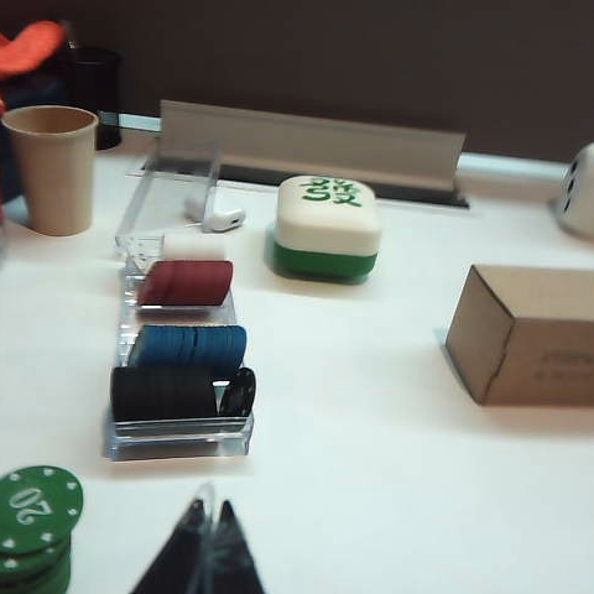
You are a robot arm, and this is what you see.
### After a 430 mm push forward along its pointing axis, is the end effector still shy of the chip rack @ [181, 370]?
no

### After a 680 mm push forward along its pointing axis, is the end effector still shy of the white-and-green case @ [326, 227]?
no

### After a 700 mm push forward along its pointing axis, is the end effector still shy of the cup?
no

### Relative to my fingertips, how far to the side is the chip rack? Give it in millimeters. Number only. Count right as positive.
-36

